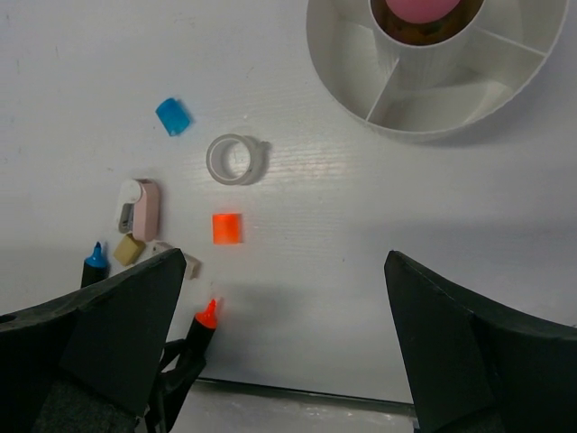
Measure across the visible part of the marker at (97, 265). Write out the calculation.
Actual size ≈ 2.6 cm
Opposite edges: (84, 264), (107, 267)
Apparent size = √((107 - 84)² + (267 - 264)²) = 23 px
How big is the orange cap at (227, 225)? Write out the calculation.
Actual size ≈ 3.0 cm
Opposite edges: (227, 214), (227, 244)
Apparent size = 244 - 214 = 30 px
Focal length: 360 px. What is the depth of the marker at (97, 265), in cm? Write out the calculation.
Depth = focal length × actual size / apparent size = 360 × 2.6 / 23 = 40.7 cm
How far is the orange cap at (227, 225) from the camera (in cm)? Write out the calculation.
Depth = focal length × actual size / apparent size = 360 × 3.0 / 30 = 36.0 cm
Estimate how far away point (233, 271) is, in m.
0.371
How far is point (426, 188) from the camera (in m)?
0.307
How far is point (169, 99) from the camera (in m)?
0.363
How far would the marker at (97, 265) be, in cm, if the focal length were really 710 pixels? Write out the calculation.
Depth = focal length × actual size / apparent size = 710 × 2.6 / 23 = 80.3 cm
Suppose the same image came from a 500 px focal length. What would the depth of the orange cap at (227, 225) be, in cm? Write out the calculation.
Depth = focal length × actual size / apparent size = 500 × 3.0 / 30 = 50.0 cm
